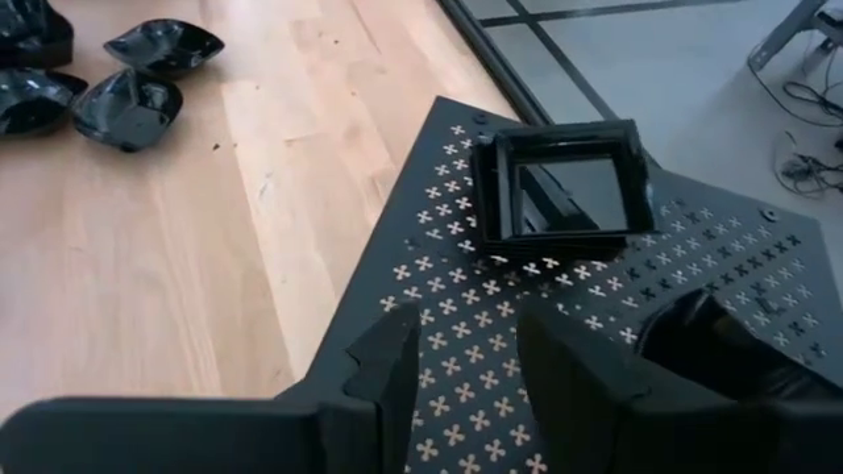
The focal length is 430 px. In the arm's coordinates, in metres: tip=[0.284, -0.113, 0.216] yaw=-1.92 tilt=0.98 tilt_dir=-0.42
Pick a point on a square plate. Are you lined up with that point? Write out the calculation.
Square plate: at (567, 191)
Where the gripper would land, going straight down: (432, 389)
Offset right in the picture ≈ 0.057 m
Offset up in the picture ≈ 0.078 m
Picture right, in the arm's axes = (cos(yaw), sin(yaw)) = (cos(-1.92), sin(-1.92)) = (-0.342, -0.940)
Picture up, in the arm's axes = (-sin(yaw), cos(yaw)) = (0.940, -0.342)
Move = offset right × picture right + offset up × picture up = 0.057 × (-0.342, -0.940) + 0.078 × (0.940, -0.342) = (0.054, -0.080) m
New position = tip + move = (0.284, -0.113) + (0.054, -0.080) = (0.338, -0.193) m
Length of the move = √(0.054² + (-0.080)²) = 0.097 m
Lined up (within 0.02 m)? 0.097 ≥ 0.02, so no
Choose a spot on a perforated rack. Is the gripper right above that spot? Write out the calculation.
Perforated rack: at (448, 331)
Where the gripper would land, going straight down: (432, 389)
Offset right in the picture ≈ 0.006 m
Offset up in the picture ≈ 0.024 m
Picture right, in the arm's axes = (cos(yaw), sin(yaw)) = (cos(-1.92), sin(-1.92)) = (-0.342, -0.940)
Picture up, in the arm's axes = (-sin(yaw), cos(yaw)) = (0.940, -0.342)
Move = offset right × picture right + offset up × picture up = 0.006 × (-0.342, -0.940) + 0.024 × (0.940, -0.342) = (0.021, -0.014) m
New position = tip + move = (0.284, -0.113) + (0.021, -0.014) = (0.305, -0.127) m
Length of the move = √(0.021² + (-0.014)²) = 0.025 m
Lined up (within 0.02 m)? 0.025 ≥ 0.02, so no
